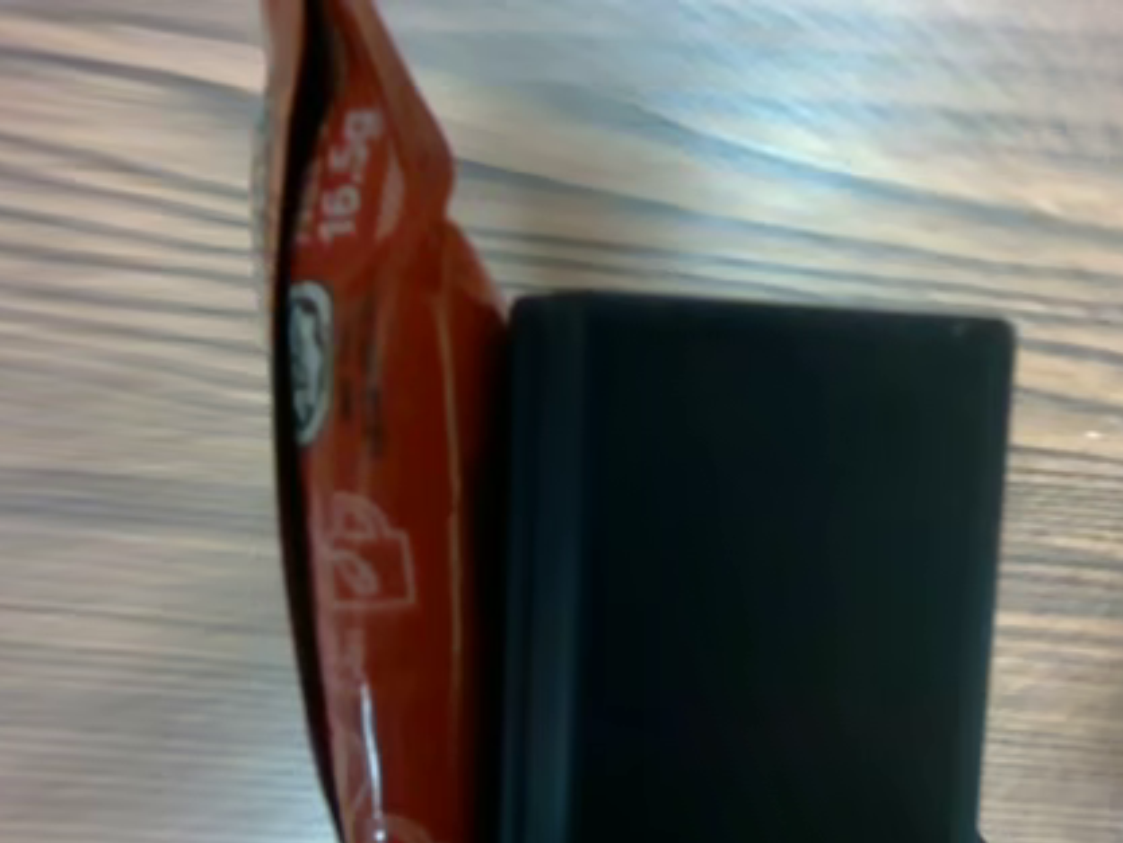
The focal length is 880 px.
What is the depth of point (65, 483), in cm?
15.0
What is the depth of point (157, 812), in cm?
16.8
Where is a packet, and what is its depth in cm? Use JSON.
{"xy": [389, 321], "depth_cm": 5.4}
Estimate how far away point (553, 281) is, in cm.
14.9
